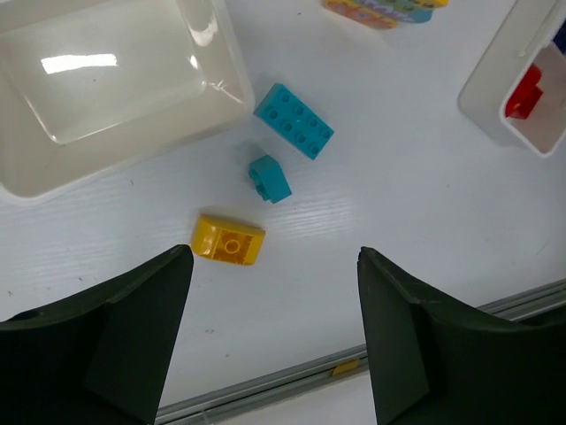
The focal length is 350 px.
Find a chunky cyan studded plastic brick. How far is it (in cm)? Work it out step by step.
Location: (281, 111)
Edges: (265, 96), (324, 146)
Apparent span = sqrt((324 - 265)^2 + (146 - 96)^2) = 77 px
Physical span ≈ 6.5 cm
Depth = focal length * physical span / apparent span = 350 * 6.5 / 77 = 29.5 cm
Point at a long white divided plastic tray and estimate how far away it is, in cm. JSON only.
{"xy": [110, 81], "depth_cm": 24.8}
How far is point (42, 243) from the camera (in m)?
0.272
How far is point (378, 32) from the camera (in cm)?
30.3
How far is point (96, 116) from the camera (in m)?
0.253
